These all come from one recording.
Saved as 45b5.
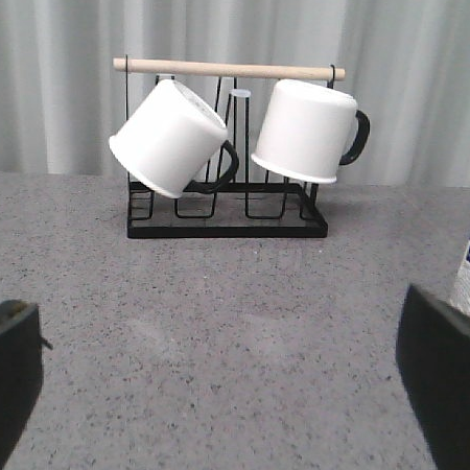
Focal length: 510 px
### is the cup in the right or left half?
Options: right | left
right

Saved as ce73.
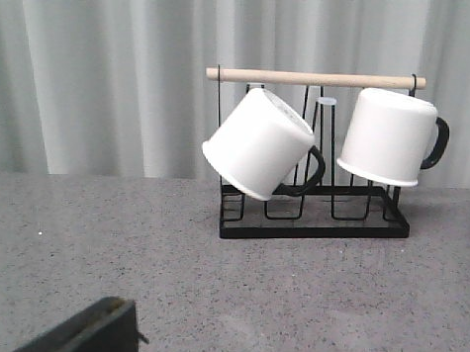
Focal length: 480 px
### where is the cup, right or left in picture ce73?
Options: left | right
right

